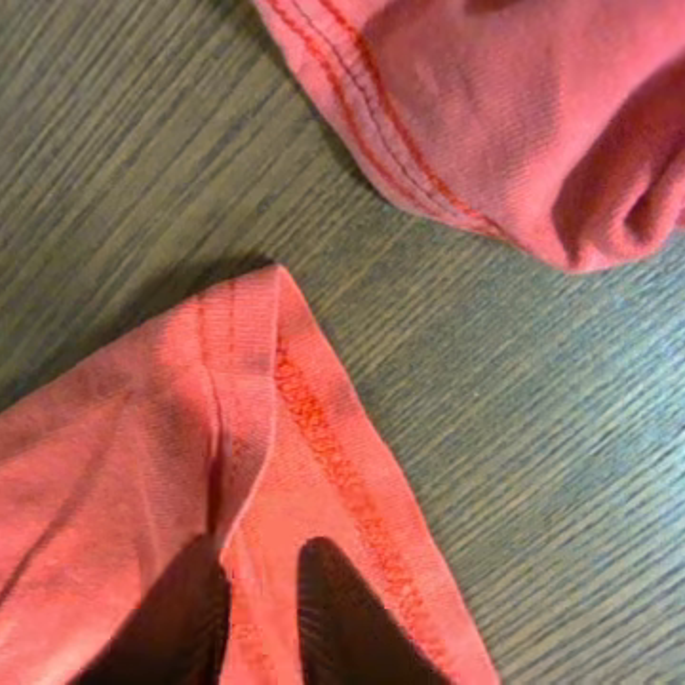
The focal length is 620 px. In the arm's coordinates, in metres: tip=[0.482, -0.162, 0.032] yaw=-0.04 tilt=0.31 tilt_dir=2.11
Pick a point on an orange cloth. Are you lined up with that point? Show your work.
Orange cloth: pixel (200, 434)
Where the gripper would land: (285, 481)
Offset right in the picture: about -0.017 m
Offset up in the picture: about 0.010 m
Picture right, in the arm's axes = (cos(yaw), sin(yaw)) = (cos(-0.04), sin(-0.04)) = (0.999, -0.040)
Picture up, in the arm's axes = (-sin(yaw), cos(yaw)) = (0.040, 0.999)
Move = offset right * picture right + offset up * picture up = -0.017 * (0.999, -0.040) + 0.010 * (0.040, 0.999) = (-0.017, 0.011) m
Goal = tip + move = (0.482, -0.162) + (-0.017, 0.011) = (0.465, -0.151) m
Distance to move = sqrt((-0.017)^2 + 0.011^2) = 0.02025 m
Lined up (within 0.02 m)? 0.02025 >= 0.02, so no
